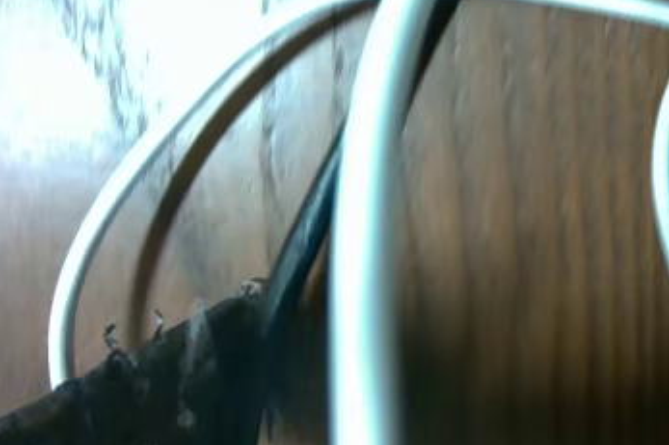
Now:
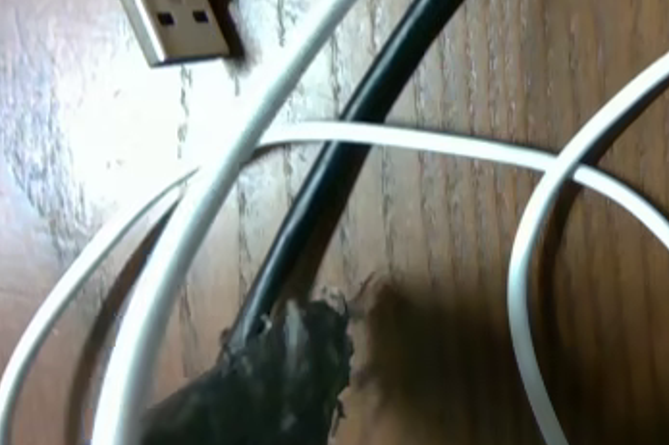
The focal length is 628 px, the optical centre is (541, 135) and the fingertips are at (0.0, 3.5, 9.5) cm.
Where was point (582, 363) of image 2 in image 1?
out of view
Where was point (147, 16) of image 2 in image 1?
out of view
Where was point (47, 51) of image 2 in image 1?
out of view
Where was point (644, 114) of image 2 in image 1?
out of view
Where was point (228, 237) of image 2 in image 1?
[322, 102]
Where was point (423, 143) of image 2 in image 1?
out of view
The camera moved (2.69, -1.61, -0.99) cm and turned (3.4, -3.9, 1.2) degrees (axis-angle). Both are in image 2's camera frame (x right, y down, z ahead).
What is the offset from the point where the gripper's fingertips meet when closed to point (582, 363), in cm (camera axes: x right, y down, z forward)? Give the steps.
Match in image 1: out of view, so can't triangulate
Depth ~ 10.4 cm
Right of the camera = (x - centre x) * depth / focal length = (582 - 541) * 10.4 / 628 = 0.7 cm
Down from the camera = (y - centre y) * depth / focal length = (363 - 135) * 10.4 / 628 = 3.8 cm
Offset = (right, down, depth) - fingertips = (0.7, 3.8, 10.4) - (0.0, 3.5, 9.5) = (0.7, 0.3, 0.9) cm
Between the fingers? maybe
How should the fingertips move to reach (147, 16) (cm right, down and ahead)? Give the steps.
Match in image 1: out of view, so can't triangulate
Depth ~ 9.2 cm
Right of the camera = (x - centre x) * depth / focal length = (147 - 541) * 9.2 / 628 = -5.8 cm
Down from the camera = (y - centre y) * depth / focal length = (16 - 135) * 9.2 / 628 = -1.7 cm
Offset = (right, down, depth) - fingertips = (-5.8, -1.7, 9.2) - (0.0, 3.5, 9.5) = (-5.8, -5.2, -0.3) cm
Between the fingers? no
